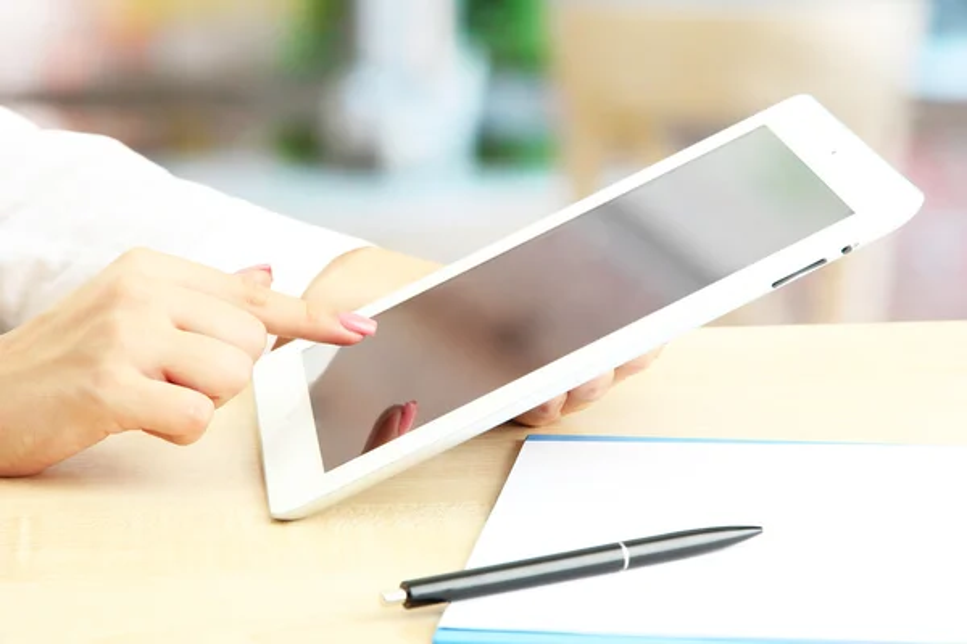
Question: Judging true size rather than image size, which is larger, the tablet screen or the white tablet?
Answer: white tablet

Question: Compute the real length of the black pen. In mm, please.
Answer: 117

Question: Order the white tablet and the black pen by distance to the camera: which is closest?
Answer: black pen

